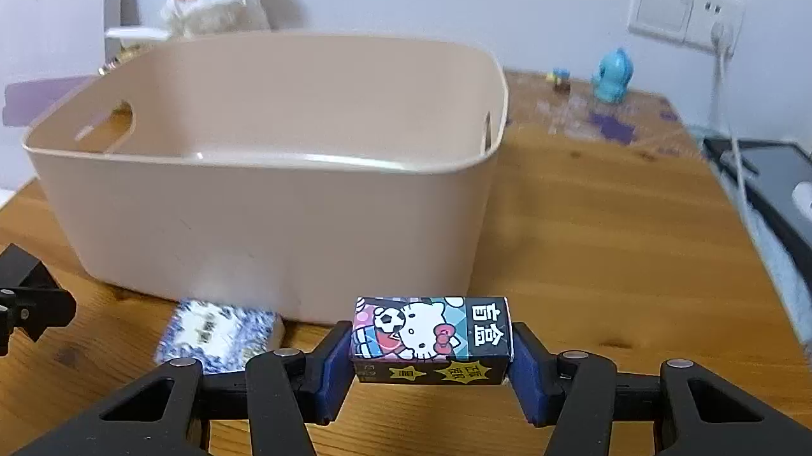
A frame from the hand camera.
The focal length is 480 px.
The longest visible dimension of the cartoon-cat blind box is 1.6in.
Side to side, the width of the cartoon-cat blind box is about 0.9in.
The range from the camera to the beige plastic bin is 7.2in.
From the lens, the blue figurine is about 21.4in away.
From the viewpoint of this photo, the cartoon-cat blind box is 4.8in away.
